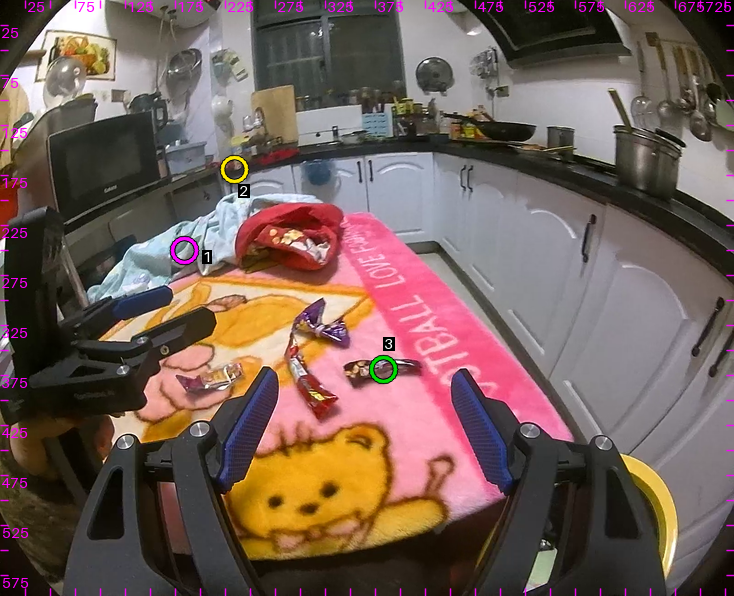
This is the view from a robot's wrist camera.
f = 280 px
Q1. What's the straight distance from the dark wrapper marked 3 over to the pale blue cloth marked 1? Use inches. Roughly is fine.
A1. 21 inches

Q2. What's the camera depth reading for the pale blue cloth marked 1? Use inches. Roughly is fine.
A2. 21 inches

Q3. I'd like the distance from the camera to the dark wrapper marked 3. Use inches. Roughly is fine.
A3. 11 inches

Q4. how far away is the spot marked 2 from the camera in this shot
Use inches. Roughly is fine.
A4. 53 inches

